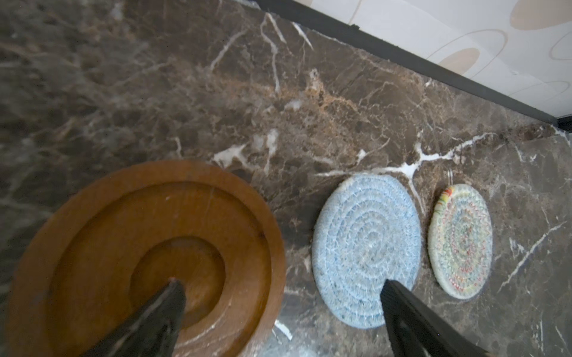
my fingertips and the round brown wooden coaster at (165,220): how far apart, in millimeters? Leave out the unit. 64
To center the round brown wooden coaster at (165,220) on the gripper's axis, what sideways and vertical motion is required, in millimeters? 55 to the left; 28 up
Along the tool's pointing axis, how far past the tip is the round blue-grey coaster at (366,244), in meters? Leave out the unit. 0.050
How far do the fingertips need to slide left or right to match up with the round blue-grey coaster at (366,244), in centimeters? 6.3 to the right
